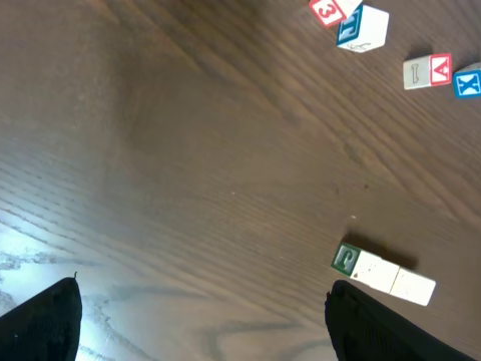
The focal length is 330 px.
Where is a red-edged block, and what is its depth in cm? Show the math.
Location: (439, 59)
Opposite edges: (440, 54), (441, 84)
Apparent size = √((441 - 440)² + (84 - 54)²) = 30 px
Real size ≈ 2.9 cm
Depth = focal length × real size / apparent size = 330 × 2.9 / 30 = 31.9 cm
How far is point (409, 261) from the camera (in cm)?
38.3
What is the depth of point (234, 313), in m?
0.315
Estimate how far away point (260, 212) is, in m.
0.310
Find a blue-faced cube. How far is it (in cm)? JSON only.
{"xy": [479, 79], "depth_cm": 34.2}
